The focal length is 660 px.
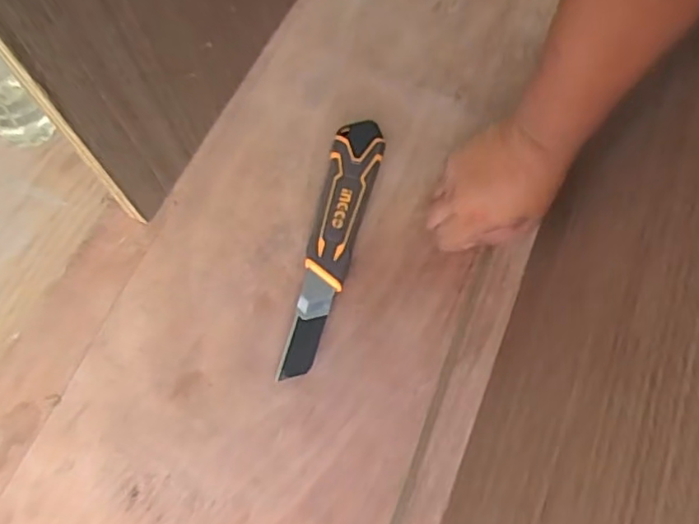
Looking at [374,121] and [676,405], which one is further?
[374,121]

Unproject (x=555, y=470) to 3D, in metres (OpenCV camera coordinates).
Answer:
(0.110, 0.112, 0.358)

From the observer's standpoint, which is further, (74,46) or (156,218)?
(156,218)

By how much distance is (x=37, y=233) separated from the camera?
1.864 ft

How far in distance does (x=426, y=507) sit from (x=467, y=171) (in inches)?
10.12

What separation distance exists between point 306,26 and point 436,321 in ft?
1.06

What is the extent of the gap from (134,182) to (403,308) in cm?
24.3

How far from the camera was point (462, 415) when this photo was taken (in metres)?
0.52

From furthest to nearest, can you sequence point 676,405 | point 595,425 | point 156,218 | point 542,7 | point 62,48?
point 542,7 → point 156,218 → point 62,48 → point 595,425 → point 676,405

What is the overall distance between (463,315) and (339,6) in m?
0.34

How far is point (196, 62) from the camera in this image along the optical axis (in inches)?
21.71

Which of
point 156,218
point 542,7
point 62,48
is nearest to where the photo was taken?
point 62,48

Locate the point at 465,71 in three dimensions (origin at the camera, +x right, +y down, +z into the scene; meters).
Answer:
(0.114, -0.187, 0.645)

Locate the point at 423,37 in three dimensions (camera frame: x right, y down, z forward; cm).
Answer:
(7.4, -22.5, 65.8)

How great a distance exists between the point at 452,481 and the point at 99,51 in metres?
0.41

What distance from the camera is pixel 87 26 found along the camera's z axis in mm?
435

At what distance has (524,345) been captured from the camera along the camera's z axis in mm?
495

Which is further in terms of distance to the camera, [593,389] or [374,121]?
[374,121]

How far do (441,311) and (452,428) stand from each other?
0.311 feet

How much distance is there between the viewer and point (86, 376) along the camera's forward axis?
512 mm

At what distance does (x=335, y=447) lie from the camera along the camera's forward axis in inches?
20.00

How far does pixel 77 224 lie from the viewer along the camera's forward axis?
0.57m

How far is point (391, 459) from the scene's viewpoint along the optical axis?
0.51 meters
